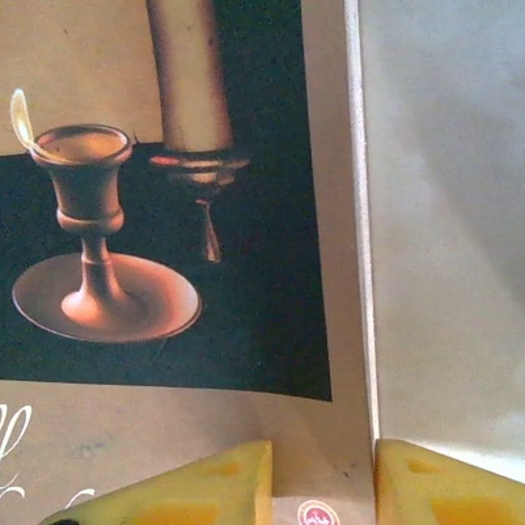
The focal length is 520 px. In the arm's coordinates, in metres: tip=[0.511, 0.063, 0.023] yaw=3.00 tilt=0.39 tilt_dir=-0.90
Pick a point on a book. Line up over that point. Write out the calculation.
Book: at (134, 299)
Where the gripper would land: (325, 465)
Offset right in the image ≈ -0.031 m
Offset up in the image ≈ 0.032 m
Image right, in the arm's axes = (cos(yaw), sin(yaw)) = (cos(3.00), sin(3.00)) = (-0.990, 0.141)
Image up, in the arm's axes = (-sin(yaw), cos(yaw)) = (-0.141, -0.990)
Move = offset right × image right + offset up × image up = -0.031 × (-0.990, 0.141) + 0.032 × (-0.141, -0.990) = (0.026, -0.036) m
Target = tip + move = (0.511, 0.063) + (0.026, -0.036) = (0.537, 0.027) m
Distance to move = √(0.026² + (-0.036)²) = 0.044 m
Already lined up (within 0.02 m)? 0.044 ≥ 0.02, so no
